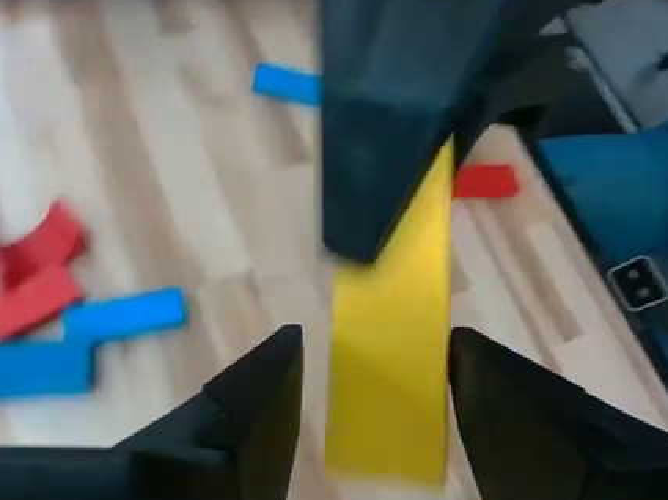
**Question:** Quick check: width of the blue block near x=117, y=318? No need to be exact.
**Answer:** Around 1 in

